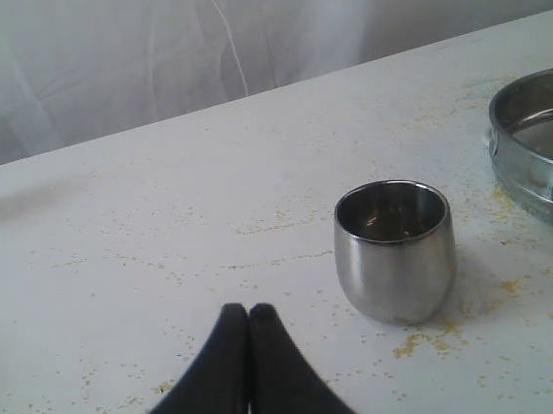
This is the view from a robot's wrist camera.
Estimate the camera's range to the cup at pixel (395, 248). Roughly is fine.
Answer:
Estimated at 11 in.
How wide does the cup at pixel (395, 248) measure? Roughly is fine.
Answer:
roughly 3 in
